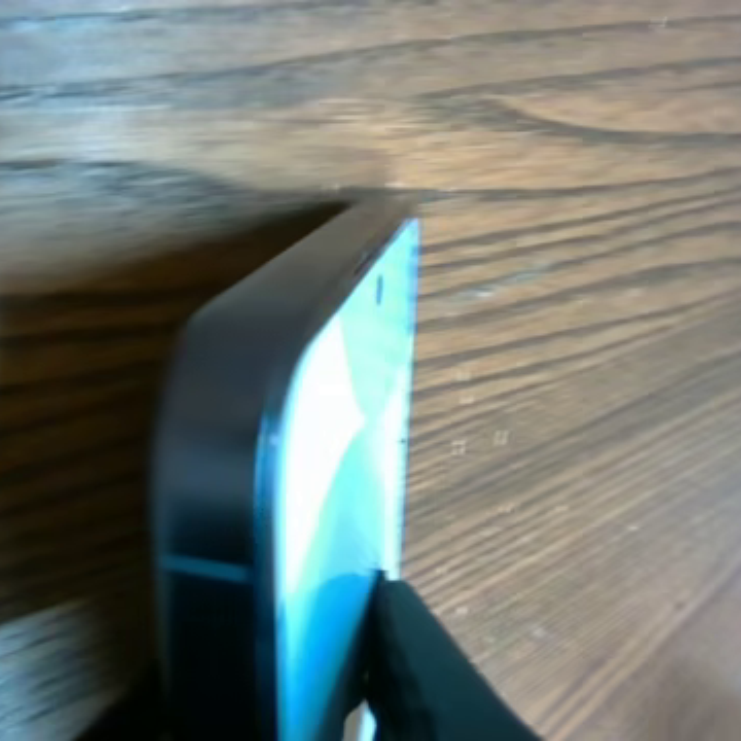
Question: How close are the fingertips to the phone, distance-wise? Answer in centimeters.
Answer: 4.8 centimeters

